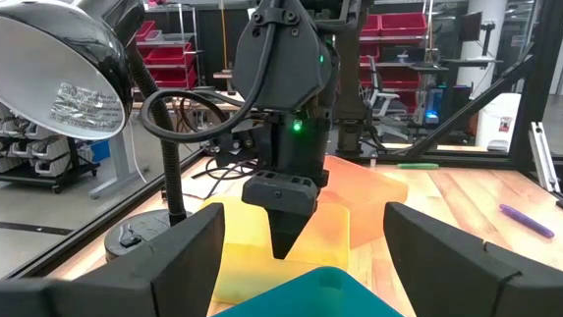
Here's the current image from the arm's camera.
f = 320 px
> Work out how far the spot at column 281, row 167 is from the camera's viewpoint. In mm, please.
280 mm, roughly.
> For the spot at column 533, row 78 and the spot at column 205, row 58, which is farther from the camera?
The spot at column 205, row 58 is the farther one.
> Is the spot at column 10, row 196 nearer the camera than the spot at column 223, row 10 is? Answer yes or no.
yes
> What's the depth to the spot at column 436, row 261, in mm?
78 mm from the camera.
> How far is the spot at column 436, row 261 to the spot at column 223, row 10, in mm?
About 5242 mm.
> How far does the camera sit from the spot at column 534, row 156, in mm?
The camera is 647 mm from the spot at column 534, row 156.
